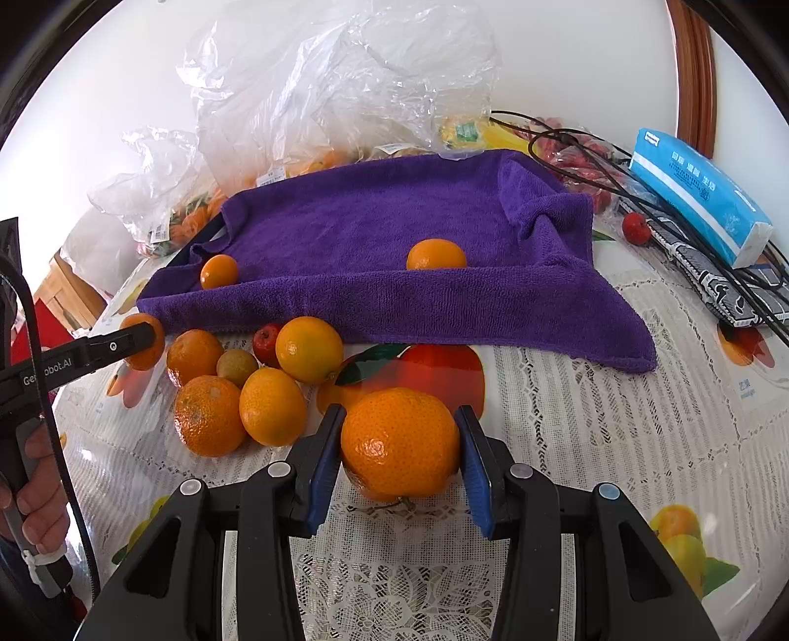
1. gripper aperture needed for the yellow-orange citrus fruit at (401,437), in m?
0.038 m
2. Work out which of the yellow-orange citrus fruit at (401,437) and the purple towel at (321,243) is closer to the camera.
the yellow-orange citrus fruit
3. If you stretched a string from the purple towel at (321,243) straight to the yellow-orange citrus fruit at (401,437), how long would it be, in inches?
7.9 in
